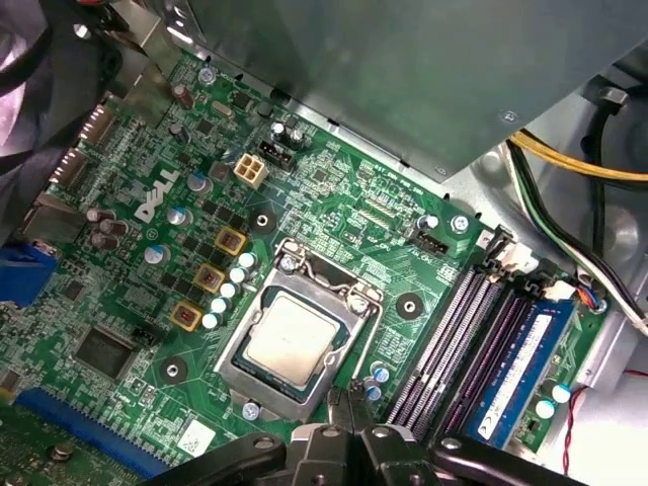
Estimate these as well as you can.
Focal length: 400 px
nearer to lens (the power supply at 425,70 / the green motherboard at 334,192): the power supply
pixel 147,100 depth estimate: 165 millimeters
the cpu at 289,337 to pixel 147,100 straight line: 115 millimeters
